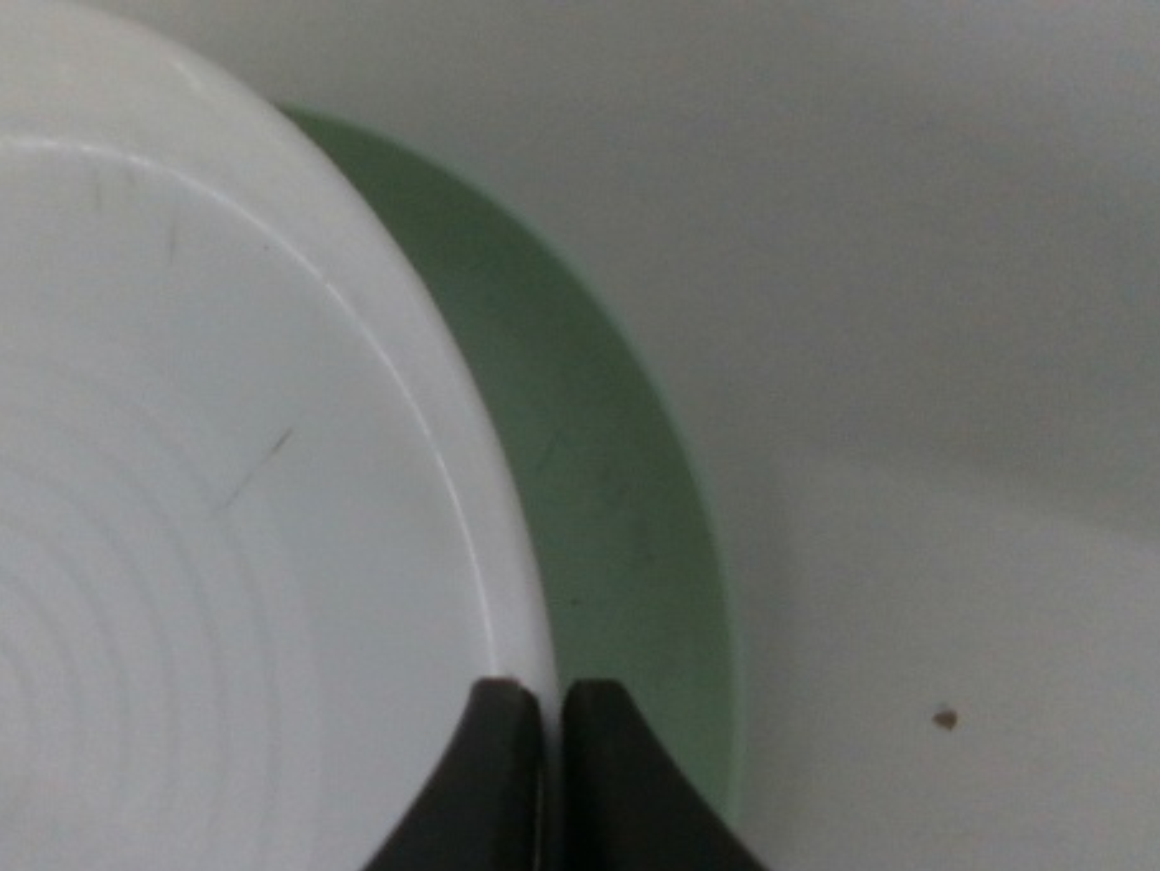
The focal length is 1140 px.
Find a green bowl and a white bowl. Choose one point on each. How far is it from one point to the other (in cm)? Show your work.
Green bowl: at (612, 509), depth ≈ 17.4 cm
White bowl: at (54, 509), depth ≈ 15.4 cm
Difference in the image plane ≈ 7.7 cm
Depth difference = 17.4 - 15.4 = 2.0 cm
Total distance = sqrt(difference in the image plane^2 + depth difference^2) = sqrt(7.7^2 + 2.0^2) = 8.0 cm
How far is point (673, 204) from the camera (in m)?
0.18
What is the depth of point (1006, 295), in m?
0.17
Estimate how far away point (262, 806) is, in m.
0.14
